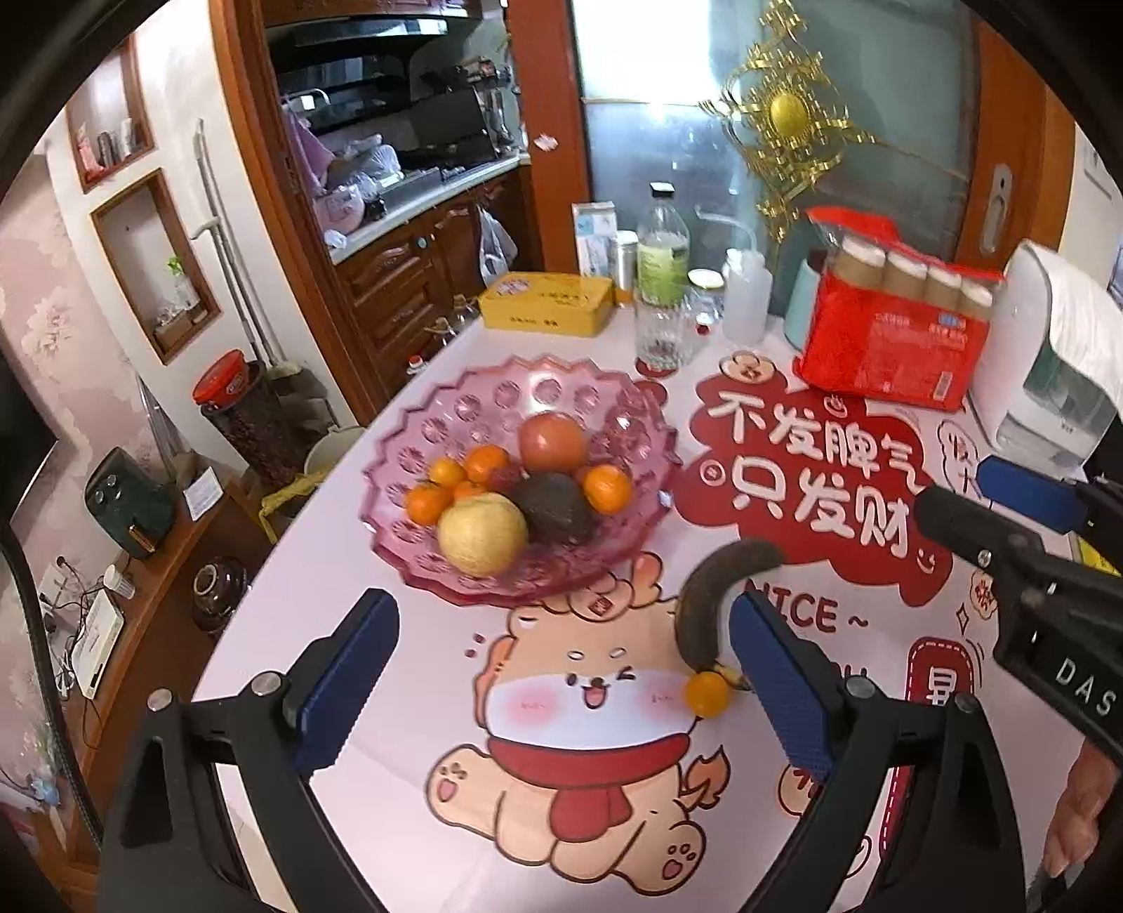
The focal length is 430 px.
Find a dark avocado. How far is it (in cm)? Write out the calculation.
Location: (555, 508)
Opposite edges: (535, 473), (572, 544)
Size in the image = √((572 − 535)² + (544 − 473)²) = 80 px
Physical size ≈ 6.7 cm
Depth = focal length × physical size ÷ size in the image = 430 × 6.7 ÷ 80 = 36.0 cm
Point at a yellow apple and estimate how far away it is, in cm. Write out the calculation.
Location: (483, 532)
Opposite edges: (451, 565), (513, 503)
Size in the image = √((513 − 451)² + (565 − 503)²) = 88 px
Physical size ≈ 6.5 cm
Depth = focal length × physical size ÷ size in the image = 430 × 6.5 ÷ 88 = 31.8 cm
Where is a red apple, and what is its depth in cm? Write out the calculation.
Location: (553, 441)
Opposite edges: (517, 442), (588, 442)
Size in the image = 588 − 517 = 71 px
Physical size ≈ 6.3 cm
Depth = focal length × physical size ÷ size in the image = 430 × 6.3 ÷ 71 = 38.2 cm
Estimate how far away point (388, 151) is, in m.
1.196
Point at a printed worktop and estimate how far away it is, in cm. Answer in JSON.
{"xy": [394, 808], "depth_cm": 23.8}
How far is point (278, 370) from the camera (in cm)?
119.0
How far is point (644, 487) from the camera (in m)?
0.349
